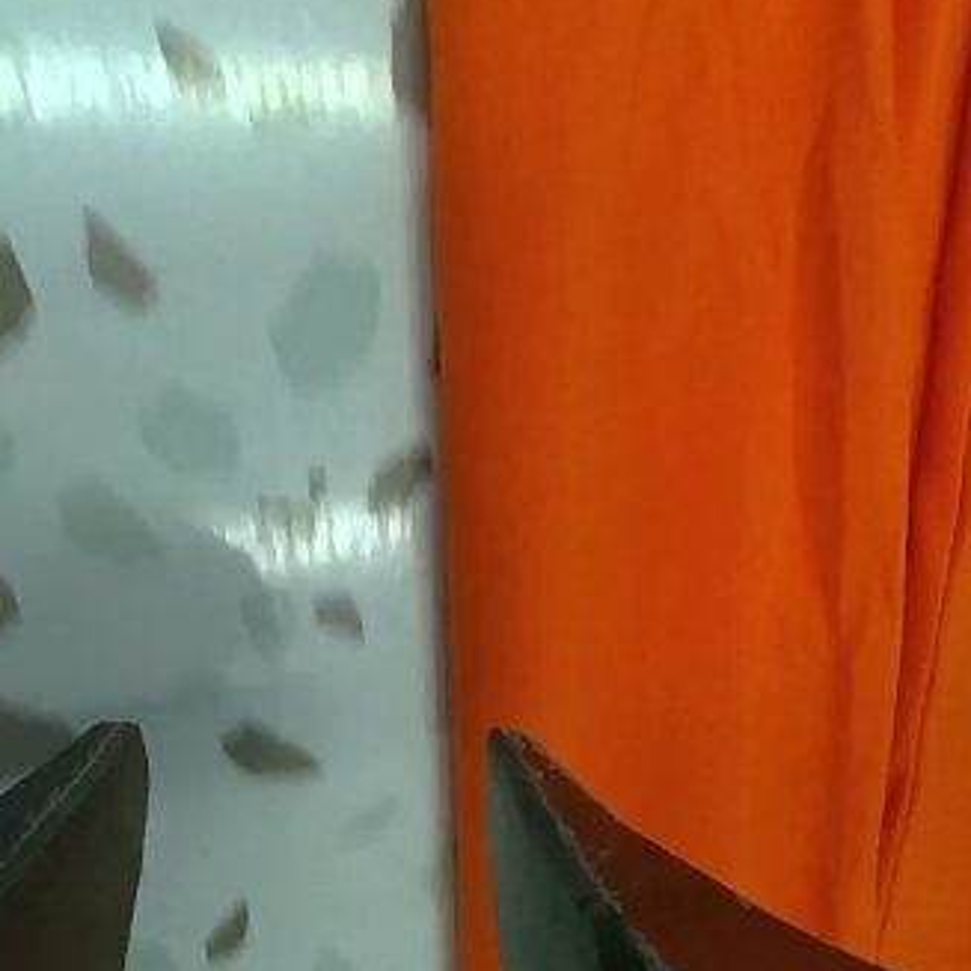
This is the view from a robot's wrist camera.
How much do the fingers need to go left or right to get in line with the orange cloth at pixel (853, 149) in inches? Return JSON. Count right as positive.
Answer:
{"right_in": 3.6}
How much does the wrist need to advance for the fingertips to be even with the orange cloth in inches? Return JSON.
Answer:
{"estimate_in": 4.2}
